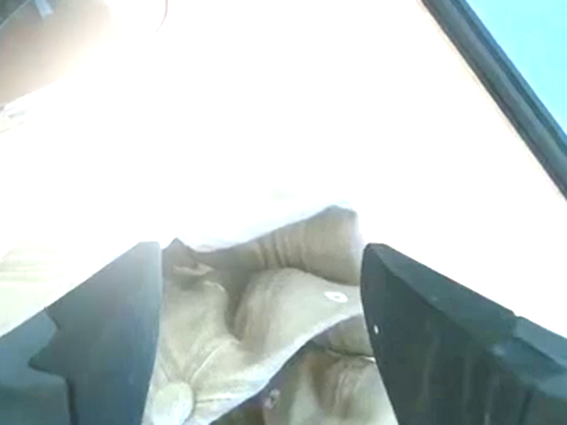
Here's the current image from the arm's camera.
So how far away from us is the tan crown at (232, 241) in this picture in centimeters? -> 22cm
